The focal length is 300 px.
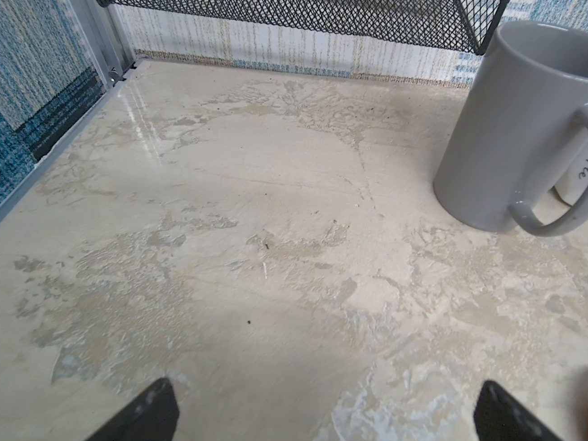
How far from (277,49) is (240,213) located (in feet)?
0.843

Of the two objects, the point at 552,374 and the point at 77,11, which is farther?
the point at 77,11

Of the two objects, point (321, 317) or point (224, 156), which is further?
point (224, 156)

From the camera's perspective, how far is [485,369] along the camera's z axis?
16.0 cm

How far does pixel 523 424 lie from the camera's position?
0.199 ft

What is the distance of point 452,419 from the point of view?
0.146 meters

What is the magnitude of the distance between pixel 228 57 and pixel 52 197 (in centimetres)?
26.4

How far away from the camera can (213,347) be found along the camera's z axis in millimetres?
174

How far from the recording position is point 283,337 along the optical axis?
0.577 feet

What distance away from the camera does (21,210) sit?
0.786ft

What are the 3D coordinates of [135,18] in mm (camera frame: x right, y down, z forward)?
(-191, -233, 400)

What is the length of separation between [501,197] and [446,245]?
0.159ft

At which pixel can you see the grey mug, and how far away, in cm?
(536, 123), 15.7 cm

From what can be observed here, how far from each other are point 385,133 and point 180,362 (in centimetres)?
25.6

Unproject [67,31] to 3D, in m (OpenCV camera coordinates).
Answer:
(-0.250, -0.197, 0.372)

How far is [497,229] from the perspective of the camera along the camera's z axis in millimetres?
218

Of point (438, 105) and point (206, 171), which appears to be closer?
point (206, 171)

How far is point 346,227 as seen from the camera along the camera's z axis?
227mm
